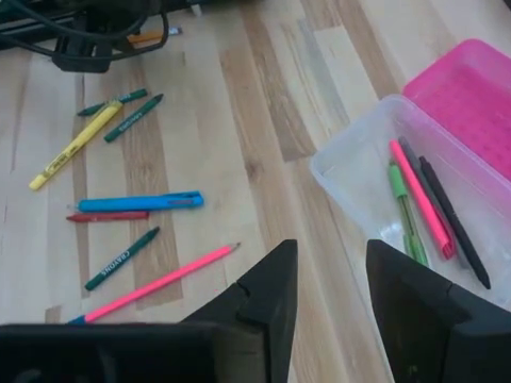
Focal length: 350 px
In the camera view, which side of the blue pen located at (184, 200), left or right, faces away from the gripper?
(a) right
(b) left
b
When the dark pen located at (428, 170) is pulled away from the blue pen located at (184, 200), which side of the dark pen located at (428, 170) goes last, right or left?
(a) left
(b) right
a
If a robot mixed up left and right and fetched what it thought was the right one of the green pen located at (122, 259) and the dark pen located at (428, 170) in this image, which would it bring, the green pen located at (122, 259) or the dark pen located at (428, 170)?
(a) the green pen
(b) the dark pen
a
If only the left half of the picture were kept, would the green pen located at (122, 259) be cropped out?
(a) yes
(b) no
b
